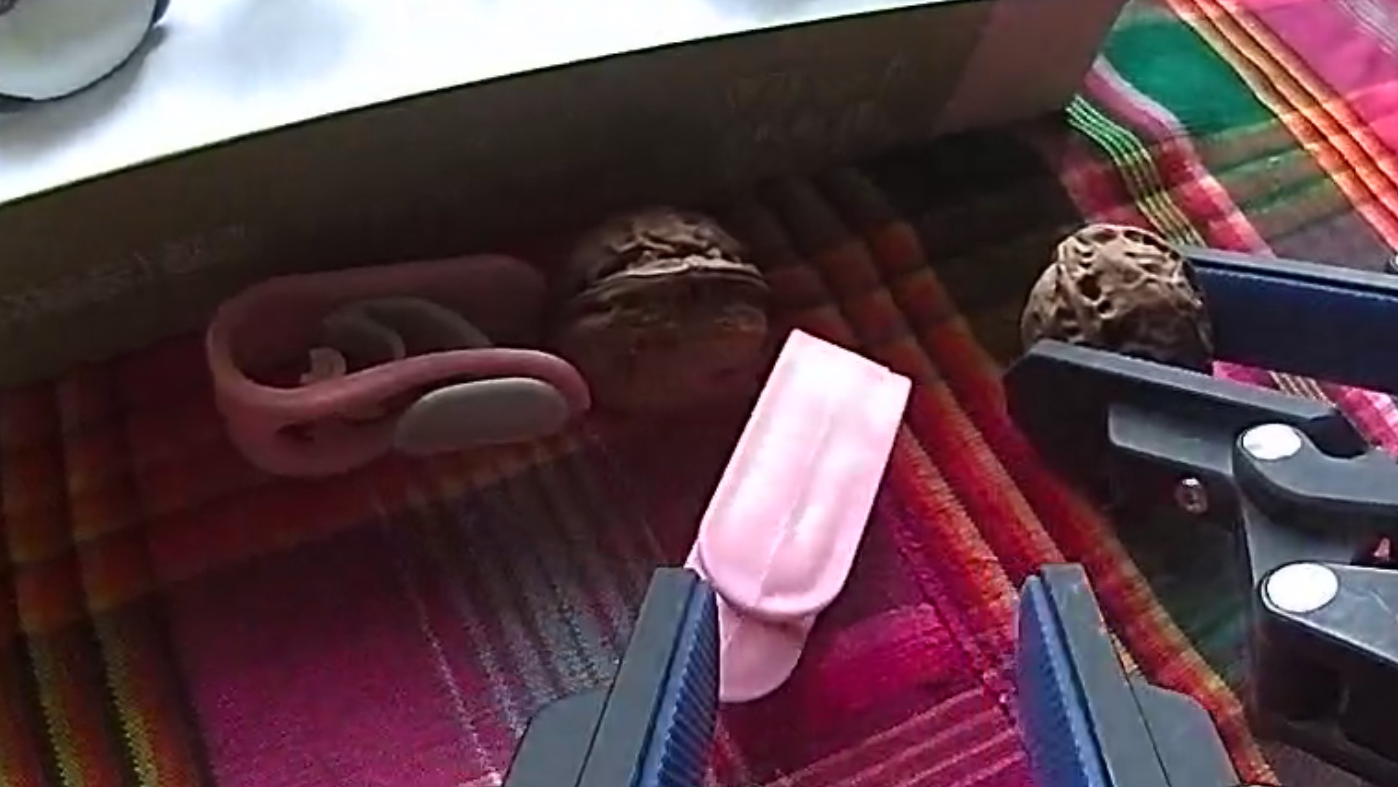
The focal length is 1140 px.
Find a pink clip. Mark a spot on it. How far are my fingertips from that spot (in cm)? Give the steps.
Where the fingertips would meet: pixel (861, 606), depth: about 13.1 cm
Pink clip: pixel (787, 518), depth: about 12.9 cm
Forward = object depth - fingertip depth = 12.9 - 13.1 = -0.2 cm
Right of the fingertips: about -0.9 cm
Down from the fingertips: about -1.1 cm
Distance = sqrt(forward^2 + right^2 + down^2) = sqrt((-0.2)^2 + (-0.9)^2 + (-1.1)^2) = 1.4 cm
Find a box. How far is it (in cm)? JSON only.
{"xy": [450, 85], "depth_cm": 13.7}
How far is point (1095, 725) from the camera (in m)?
0.090
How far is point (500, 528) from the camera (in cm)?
14.2
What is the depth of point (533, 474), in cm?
14.8
